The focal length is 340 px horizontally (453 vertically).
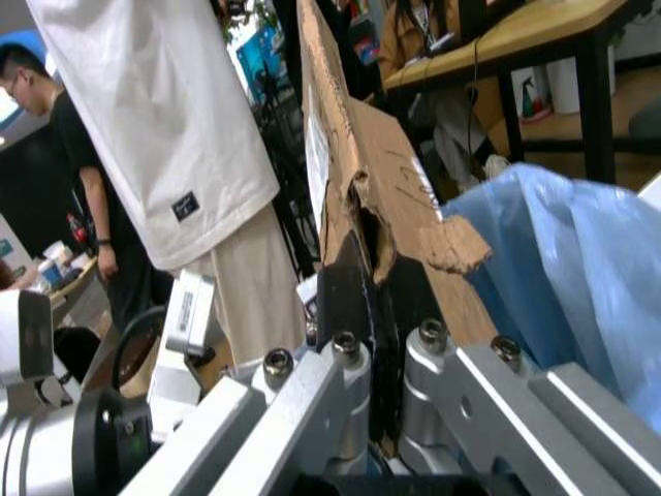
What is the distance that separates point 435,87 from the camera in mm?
1378

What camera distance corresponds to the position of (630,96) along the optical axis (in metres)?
2.001

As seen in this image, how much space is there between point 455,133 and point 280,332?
129.7 centimetres

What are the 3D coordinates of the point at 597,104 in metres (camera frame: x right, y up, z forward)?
(0.713, 0.280, 0.880)

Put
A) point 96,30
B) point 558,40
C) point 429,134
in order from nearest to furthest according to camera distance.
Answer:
point 96,30
point 558,40
point 429,134

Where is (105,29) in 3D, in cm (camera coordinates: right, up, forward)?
(-45.3, 33.0, 67.2)

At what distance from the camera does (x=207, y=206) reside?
0.724 m

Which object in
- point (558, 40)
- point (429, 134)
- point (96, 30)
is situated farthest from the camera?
point (429, 134)

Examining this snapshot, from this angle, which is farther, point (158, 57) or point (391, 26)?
point (391, 26)

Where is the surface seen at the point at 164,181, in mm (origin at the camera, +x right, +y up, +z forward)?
(-358, 106, 726)

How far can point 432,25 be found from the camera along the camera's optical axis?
1.784 metres

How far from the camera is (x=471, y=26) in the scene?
1302 millimetres

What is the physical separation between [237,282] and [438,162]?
1.564 metres

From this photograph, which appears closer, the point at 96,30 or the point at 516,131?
the point at 96,30

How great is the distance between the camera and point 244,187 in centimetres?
72.3

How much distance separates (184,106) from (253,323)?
0.378 metres

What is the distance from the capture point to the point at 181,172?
2.352 feet

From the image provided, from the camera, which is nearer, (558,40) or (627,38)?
(558,40)

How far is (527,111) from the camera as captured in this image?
8.041 feet

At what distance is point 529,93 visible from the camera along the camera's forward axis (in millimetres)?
2410

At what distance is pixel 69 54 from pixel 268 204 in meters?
0.467

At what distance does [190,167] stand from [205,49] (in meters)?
0.192

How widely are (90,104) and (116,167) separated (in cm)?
10.9
